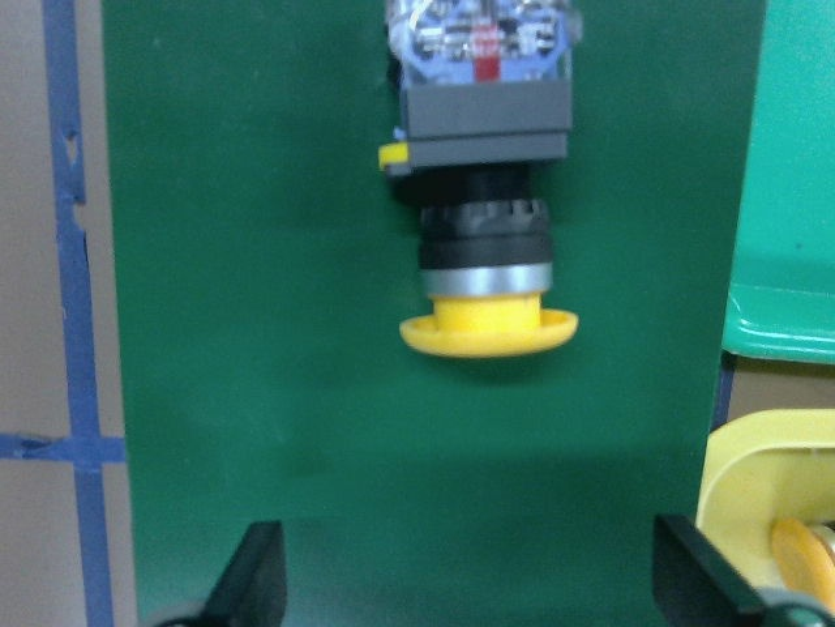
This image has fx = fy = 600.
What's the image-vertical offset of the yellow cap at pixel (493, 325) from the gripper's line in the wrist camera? For the arm to point straight at the yellow cap at pixel (493, 325), its up/down shift in the gripper's own frame is 5.9 cm up.
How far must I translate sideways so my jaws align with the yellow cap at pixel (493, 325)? Laterally, the yellow cap at pixel (493, 325) lies away from the gripper tips by 0.4 cm to the right.
